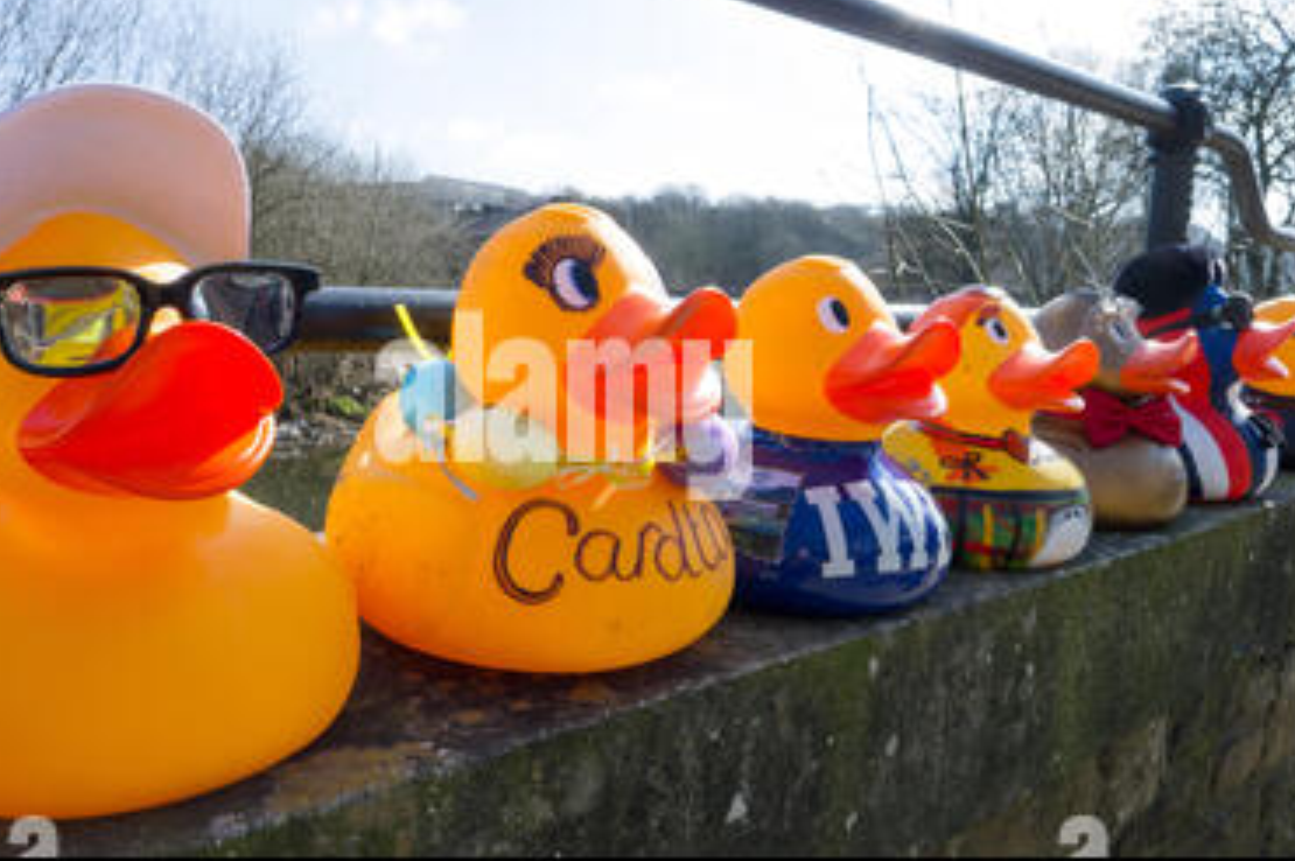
depth of the white cap seen at 57,180
No need to be exact.
52 cm or so.
Could you estimate how far the duck with cardiff text seen at 544,463 is from the camera? No need to be exact.
That's 65 cm.
At what distance from the camera does the yellow rubber duck seen at 82,502 appear? No need to be exact.
It's roughly 53 cm from the lens.
How far is the orange duck seen at 999,439 beyond the black sunglasses seen at 127,309 as seen from the camera? No need to be exact.
Around 40 cm deeper.
